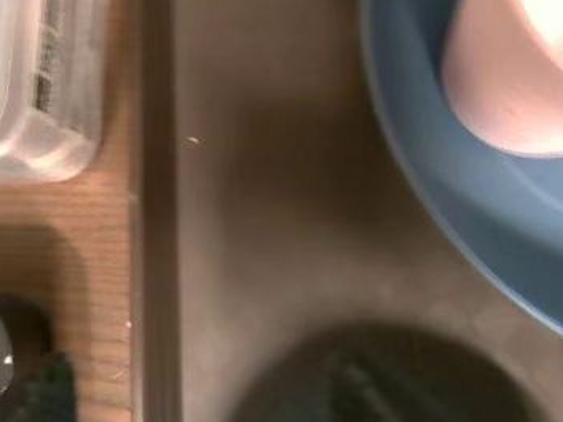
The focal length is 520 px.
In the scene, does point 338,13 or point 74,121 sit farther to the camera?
point 338,13

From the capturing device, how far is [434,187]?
0.525 feet

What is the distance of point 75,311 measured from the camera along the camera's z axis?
191mm

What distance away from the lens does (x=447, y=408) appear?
187 millimetres

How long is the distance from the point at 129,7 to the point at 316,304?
0.135m

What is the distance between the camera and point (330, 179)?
19.2 cm

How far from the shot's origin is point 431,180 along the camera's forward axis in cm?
16.4

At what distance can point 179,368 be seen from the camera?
187mm

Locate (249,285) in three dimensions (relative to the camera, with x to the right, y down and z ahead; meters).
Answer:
(-0.012, 0.027, 0.189)

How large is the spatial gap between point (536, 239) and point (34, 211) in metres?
0.180

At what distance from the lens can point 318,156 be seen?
192 mm

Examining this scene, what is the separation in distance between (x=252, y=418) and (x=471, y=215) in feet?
0.331

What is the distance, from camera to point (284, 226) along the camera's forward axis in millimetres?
191

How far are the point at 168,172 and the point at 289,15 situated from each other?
0.075 metres

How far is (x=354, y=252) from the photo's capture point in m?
0.190

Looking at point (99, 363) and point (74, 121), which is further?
point (99, 363)

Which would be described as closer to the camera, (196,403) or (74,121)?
(74,121)

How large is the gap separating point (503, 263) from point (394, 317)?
0.145 ft

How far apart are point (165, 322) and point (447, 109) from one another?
0.125 metres

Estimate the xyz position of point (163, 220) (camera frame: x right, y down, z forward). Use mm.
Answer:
(-45, 4, 191)

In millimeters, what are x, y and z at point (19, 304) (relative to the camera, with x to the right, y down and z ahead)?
(-101, 37, 189)
